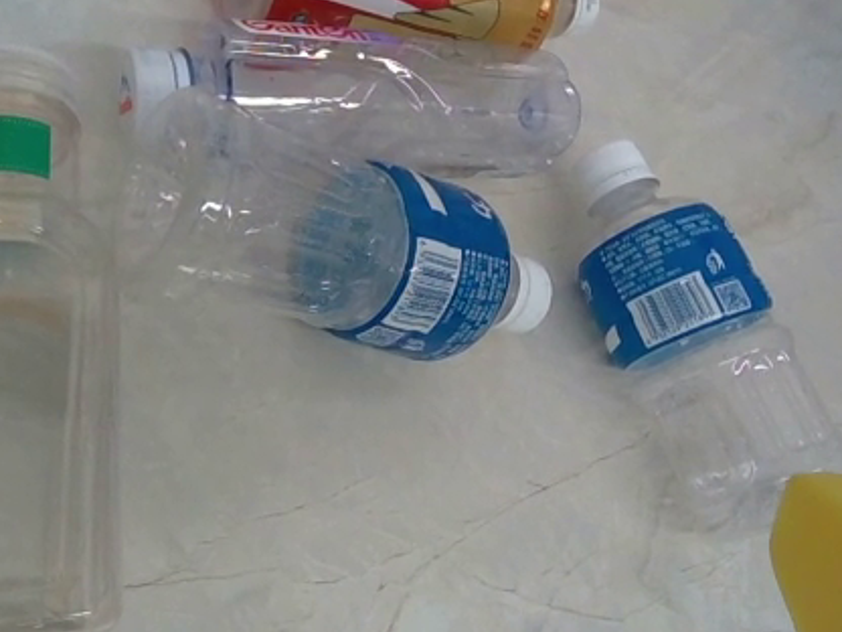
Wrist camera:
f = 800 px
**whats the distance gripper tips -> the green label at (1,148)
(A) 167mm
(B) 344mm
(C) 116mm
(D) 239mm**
(A)

